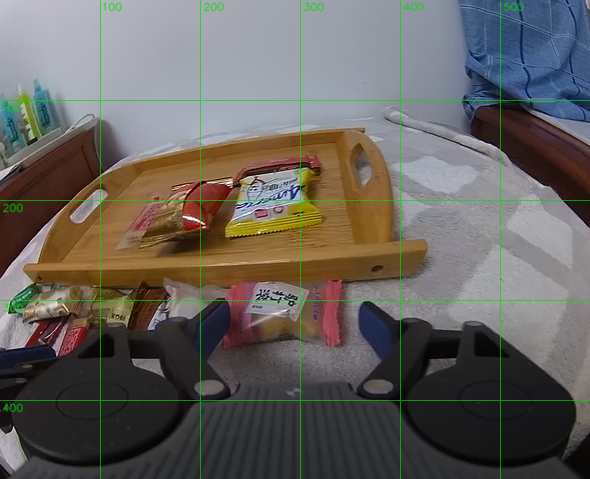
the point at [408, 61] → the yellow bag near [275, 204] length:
55.6 cm
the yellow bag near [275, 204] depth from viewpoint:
23.0 cm
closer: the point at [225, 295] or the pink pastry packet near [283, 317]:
The pink pastry packet near [283, 317]
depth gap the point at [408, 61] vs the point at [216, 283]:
34.5 cm
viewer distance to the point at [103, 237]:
26.4 cm
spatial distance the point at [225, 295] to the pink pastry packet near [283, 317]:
4.7 cm
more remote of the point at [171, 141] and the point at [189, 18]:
The point at [171, 141]
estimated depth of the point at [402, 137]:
41.9 cm
